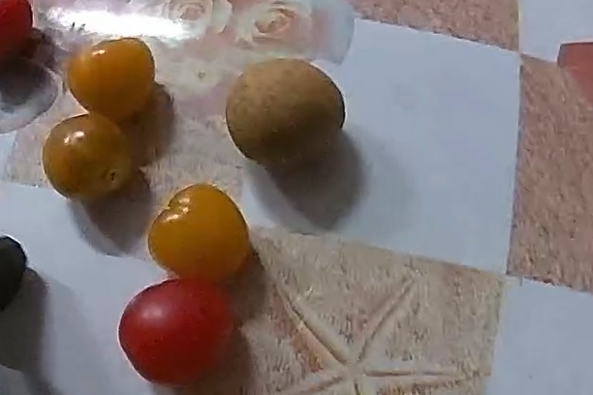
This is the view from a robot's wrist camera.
Q: For someone being photographed and looking back at this camera, is the yellow tomato located at (199, 234) on their left or right?
A) right B) left
A: A)
Q: If the robot shifts sideways to the camera's left, does it go away from or toward the red tomato located at (177, 326)?
A) away from B) toward
A: B)
